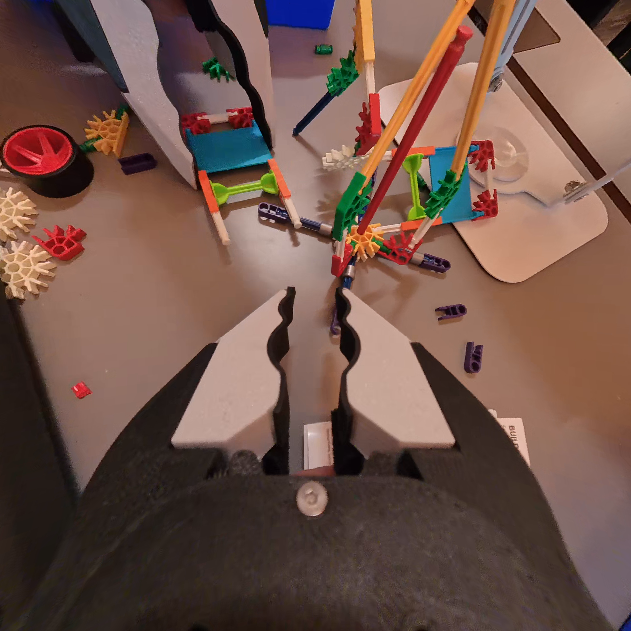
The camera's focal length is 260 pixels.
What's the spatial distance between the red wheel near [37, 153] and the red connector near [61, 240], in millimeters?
around 70 millimeters
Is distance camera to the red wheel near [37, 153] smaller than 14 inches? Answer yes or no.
yes
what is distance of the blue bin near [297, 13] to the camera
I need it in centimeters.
around 25.5 centimeters
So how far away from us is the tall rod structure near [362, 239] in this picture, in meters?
around 0.202 meters
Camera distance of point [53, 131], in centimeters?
around 17.8 centimeters
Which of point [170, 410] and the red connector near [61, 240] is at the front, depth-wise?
point [170, 410]
